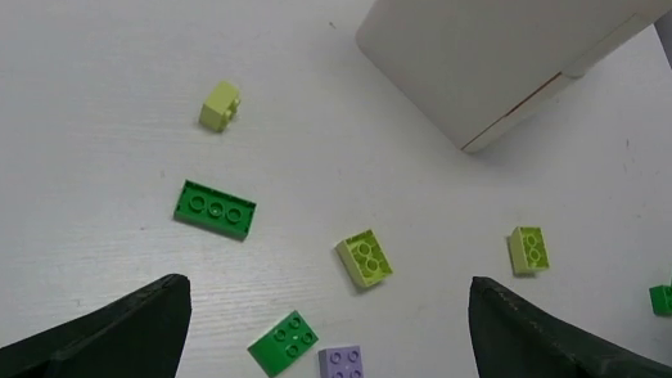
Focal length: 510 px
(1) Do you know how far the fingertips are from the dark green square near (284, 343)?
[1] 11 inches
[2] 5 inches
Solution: [1]
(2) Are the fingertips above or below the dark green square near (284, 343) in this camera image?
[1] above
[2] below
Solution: [1]
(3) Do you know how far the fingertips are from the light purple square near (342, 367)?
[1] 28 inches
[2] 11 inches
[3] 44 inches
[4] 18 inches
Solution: [2]
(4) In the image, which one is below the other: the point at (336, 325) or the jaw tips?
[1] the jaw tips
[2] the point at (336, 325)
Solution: [2]
